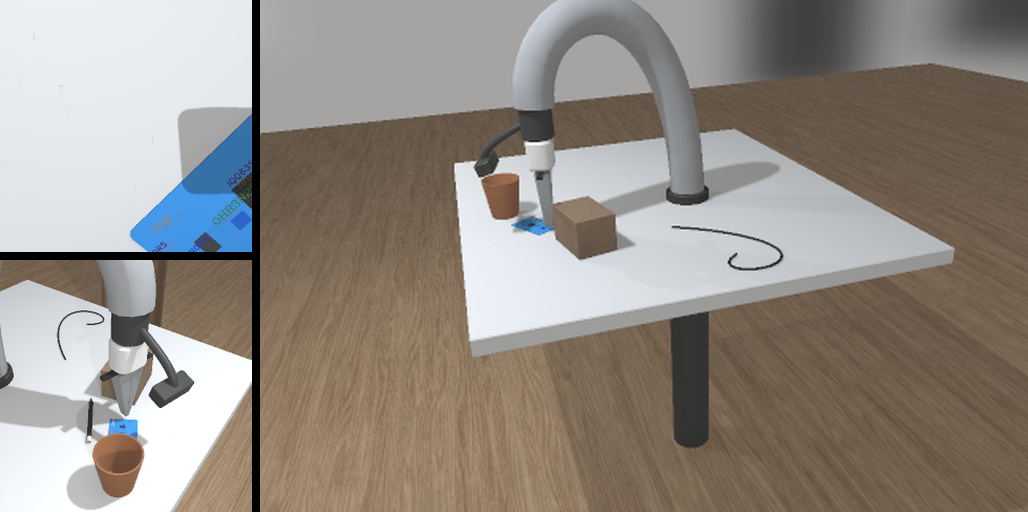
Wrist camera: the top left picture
Find the real distance, not the image one, between the card seen at column 249, row 198 and point column 3, row 130. I need it in cm.
=> Around 10.0 centimeters
how far between point column 21, row 107 and point column 83, row 125
I need it in cm.
=> Around 2.3 centimeters
depth of point column 161, row 86
I need it in cm.
=> Around 12.6 centimeters
Please verify whether the lens is less than 5.5 centimeters from the card seen at column 249, row 198.
=> No
Now find how far point column 180, row 167 is from point column 244, row 130. I need it in cm.
=> Around 2.9 centimeters
